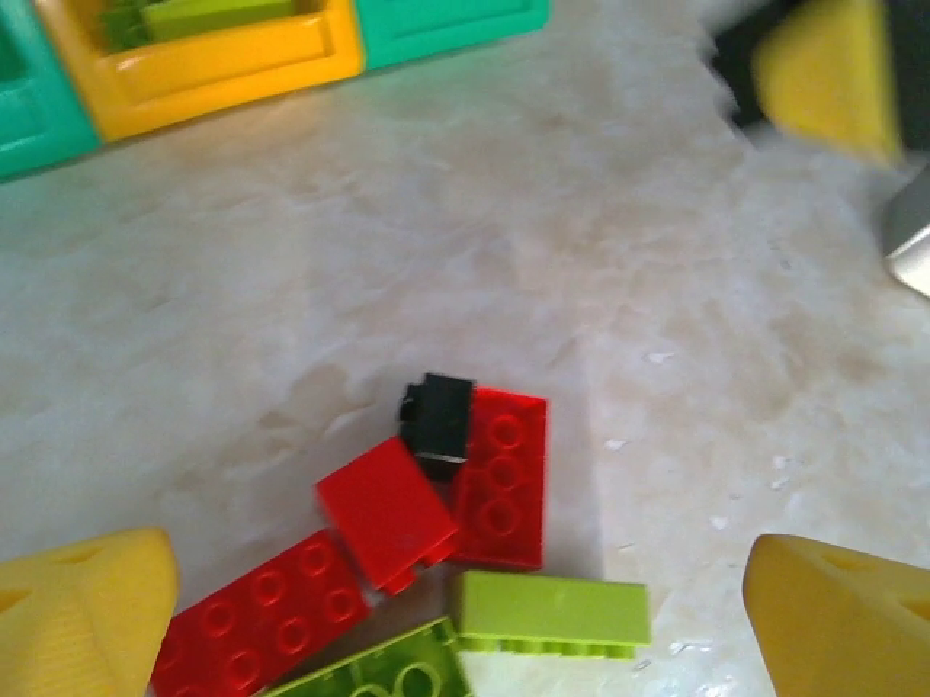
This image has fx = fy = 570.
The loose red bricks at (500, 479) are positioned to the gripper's right.
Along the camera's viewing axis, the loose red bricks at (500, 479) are 21.1 cm out.
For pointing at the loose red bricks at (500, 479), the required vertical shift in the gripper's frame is down.
